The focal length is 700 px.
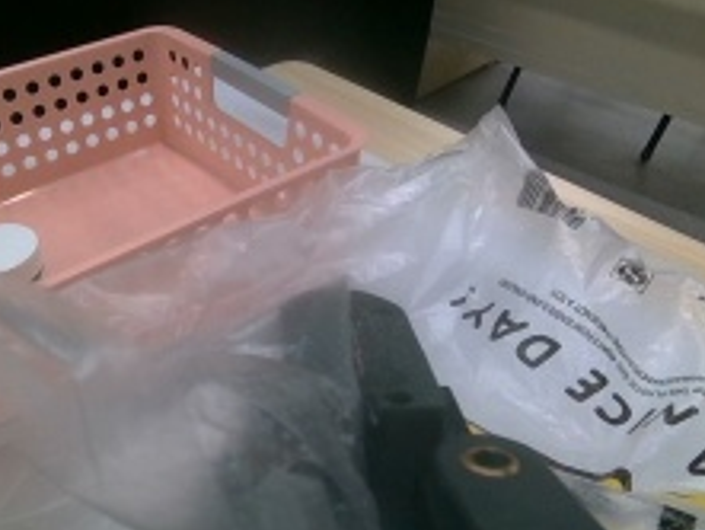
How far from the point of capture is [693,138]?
6.263 ft

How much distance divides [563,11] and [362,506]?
160.4 centimetres

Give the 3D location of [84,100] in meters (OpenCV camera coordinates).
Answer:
(-0.188, -0.115, 0.474)

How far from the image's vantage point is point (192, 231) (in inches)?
11.49

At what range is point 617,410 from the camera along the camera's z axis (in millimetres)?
290

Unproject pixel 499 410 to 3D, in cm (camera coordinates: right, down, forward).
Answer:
(6.2, 6.3, 30.5)

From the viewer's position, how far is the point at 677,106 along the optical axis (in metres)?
1.454

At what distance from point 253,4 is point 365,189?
908 millimetres

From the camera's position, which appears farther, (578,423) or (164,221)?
(164,221)

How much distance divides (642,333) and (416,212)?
0.110 meters

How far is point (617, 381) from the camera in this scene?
29.5 centimetres

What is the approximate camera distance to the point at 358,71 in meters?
1.412

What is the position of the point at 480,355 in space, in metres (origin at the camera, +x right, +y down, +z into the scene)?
(0.056, 0.041, 0.319)

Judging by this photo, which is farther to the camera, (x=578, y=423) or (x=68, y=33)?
(x=68, y=33)

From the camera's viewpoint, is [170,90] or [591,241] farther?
[170,90]

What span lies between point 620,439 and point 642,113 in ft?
6.323

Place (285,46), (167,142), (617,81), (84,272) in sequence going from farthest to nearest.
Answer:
(617,81), (285,46), (167,142), (84,272)

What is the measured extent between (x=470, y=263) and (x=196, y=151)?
0.765ft

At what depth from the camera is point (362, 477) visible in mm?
77

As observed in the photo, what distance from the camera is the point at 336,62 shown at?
1357 millimetres

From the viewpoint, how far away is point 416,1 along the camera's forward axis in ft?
4.583

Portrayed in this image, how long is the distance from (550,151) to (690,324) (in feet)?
5.434

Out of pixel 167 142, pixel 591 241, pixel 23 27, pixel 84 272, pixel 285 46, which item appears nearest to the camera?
pixel 84 272
